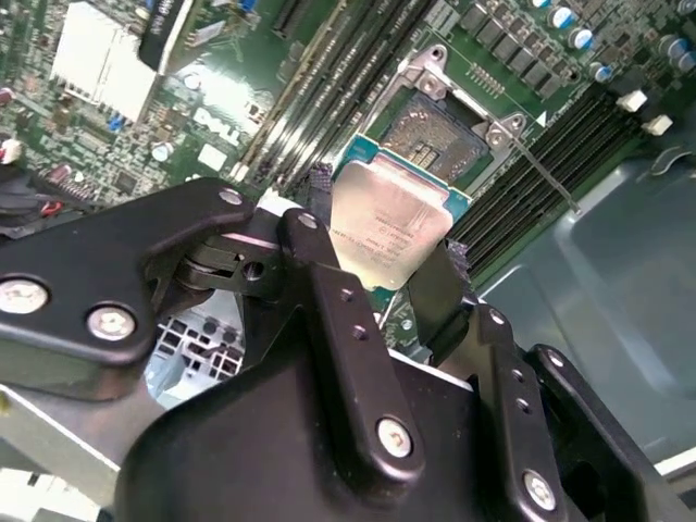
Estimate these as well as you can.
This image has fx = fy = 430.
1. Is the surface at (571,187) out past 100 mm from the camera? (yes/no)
yes
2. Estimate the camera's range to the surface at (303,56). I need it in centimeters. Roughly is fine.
Estimated at 21 cm.
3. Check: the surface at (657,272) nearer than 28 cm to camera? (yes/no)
yes
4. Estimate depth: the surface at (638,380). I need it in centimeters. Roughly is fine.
The camera is 17 cm from the surface at (638,380).
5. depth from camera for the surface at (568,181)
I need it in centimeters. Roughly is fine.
Somewhere near 24 cm.
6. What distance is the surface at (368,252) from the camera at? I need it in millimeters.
Its depth is about 152 mm.
